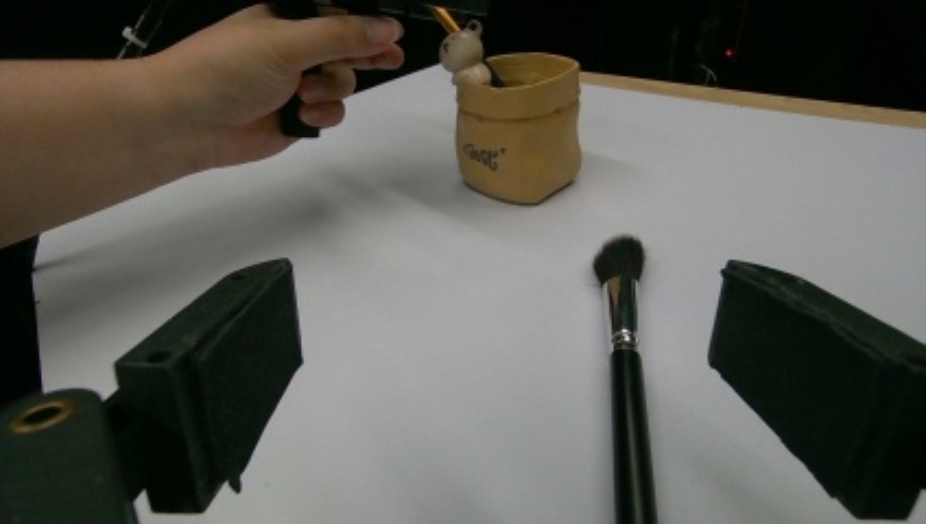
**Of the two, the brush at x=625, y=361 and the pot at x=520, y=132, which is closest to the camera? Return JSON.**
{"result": "brush"}

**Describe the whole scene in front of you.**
A white tabletop holds a tan, sack-shaped pot with a small pale animal figure on its rim, and a black-handled brush with dark bristles lies nearer to me. A person's hand reaches in from the left, gripping something black. My two dark gripper jaws are open at the sides of the view, and the background is mostly dark.

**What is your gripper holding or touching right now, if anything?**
Nothing; the jaws are open.

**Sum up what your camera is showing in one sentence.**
My open gripper faces a white table with a makeup-style brush and a tan pot on it, while a person's hand holds a black object at the upper left.

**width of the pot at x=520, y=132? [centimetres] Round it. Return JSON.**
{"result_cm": 8}

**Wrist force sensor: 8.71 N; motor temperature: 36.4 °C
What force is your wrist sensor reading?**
My wrist force sensor reads 8.71 N.

